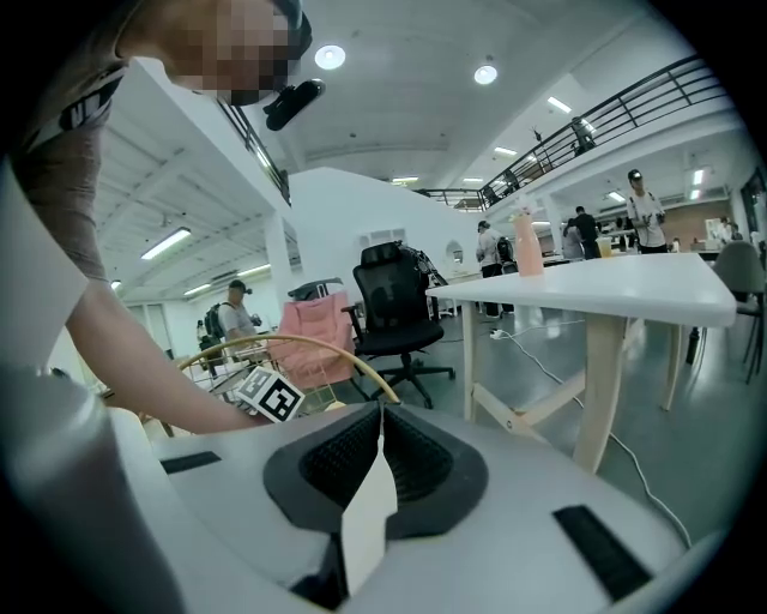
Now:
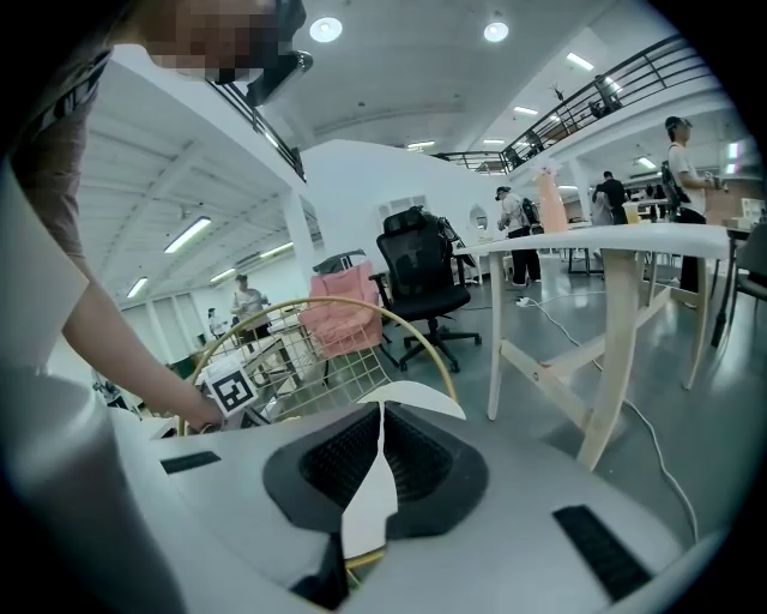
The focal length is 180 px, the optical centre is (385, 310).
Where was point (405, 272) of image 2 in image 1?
[380, 305]
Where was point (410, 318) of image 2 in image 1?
[382, 353]
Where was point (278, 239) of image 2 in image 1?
[257, 259]
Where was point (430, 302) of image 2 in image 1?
[404, 337]
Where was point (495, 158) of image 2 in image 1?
[473, 196]
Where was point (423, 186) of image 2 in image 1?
[404, 220]
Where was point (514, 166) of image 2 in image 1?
[491, 203]
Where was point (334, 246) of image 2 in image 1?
[312, 271]
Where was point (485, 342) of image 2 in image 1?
[459, 378]
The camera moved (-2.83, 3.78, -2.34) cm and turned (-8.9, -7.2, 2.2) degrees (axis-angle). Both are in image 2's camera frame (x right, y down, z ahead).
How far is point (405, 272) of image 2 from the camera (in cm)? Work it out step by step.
In image 1: (380, 305)
Lens distortion: small
Without the rotation = (380, 305) rotated by (8.9, 7.2, -2.2) degrees = (402, 276)
Disparity in y = 276 - 272 = 4 px, too small to triangulate
Estimated depth ~ 146.0 cm
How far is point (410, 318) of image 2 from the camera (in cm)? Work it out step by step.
In image 1: (382, 353)
Lens distortion: small
Without the rotation = (382, 353) rotated by (8.9, 7.2, -2.2) degrees = (406, 324)
Disparity in y = 324 - 318 = 6 px, too small to triangulate
Estimated depth ~ 106.1 cm
